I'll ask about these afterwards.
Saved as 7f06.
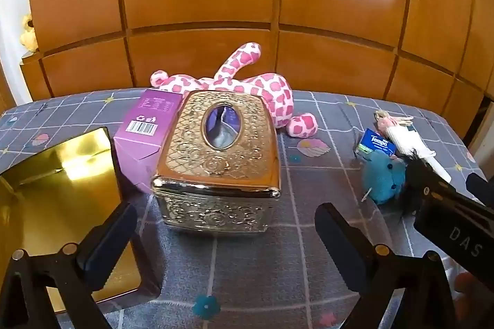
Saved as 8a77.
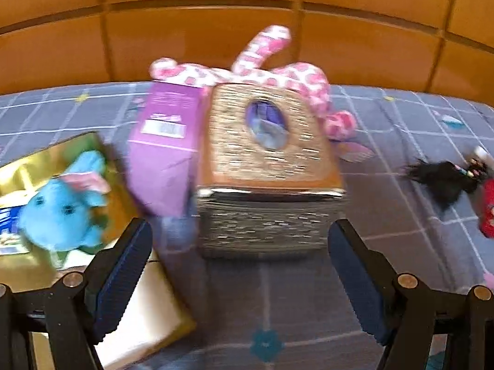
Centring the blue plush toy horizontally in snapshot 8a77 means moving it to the right.
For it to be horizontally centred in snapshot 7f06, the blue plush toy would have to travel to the left.
